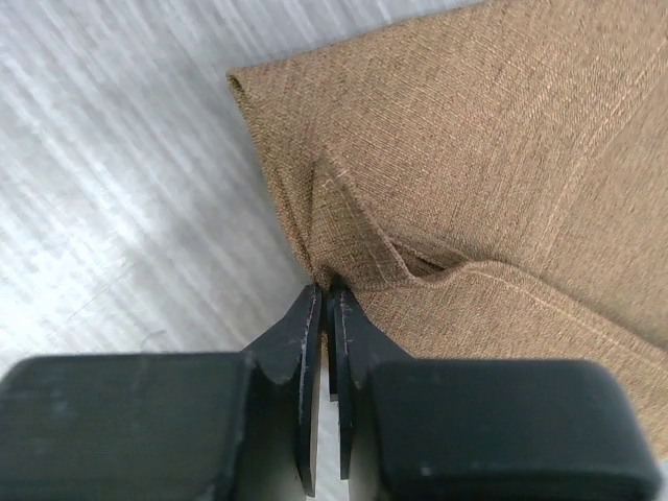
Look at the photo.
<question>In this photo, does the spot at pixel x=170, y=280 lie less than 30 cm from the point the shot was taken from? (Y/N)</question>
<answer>Y</answer>
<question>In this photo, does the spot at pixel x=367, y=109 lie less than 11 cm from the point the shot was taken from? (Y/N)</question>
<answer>N</answer>
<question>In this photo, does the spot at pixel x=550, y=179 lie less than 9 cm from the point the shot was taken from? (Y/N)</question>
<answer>N</answer>
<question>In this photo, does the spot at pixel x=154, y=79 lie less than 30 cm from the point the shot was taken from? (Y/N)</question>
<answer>Y</answer>
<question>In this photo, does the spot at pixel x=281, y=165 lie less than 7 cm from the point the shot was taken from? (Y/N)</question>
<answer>N</answer>
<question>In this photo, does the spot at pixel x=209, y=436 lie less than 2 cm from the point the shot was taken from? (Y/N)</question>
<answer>N</answer>
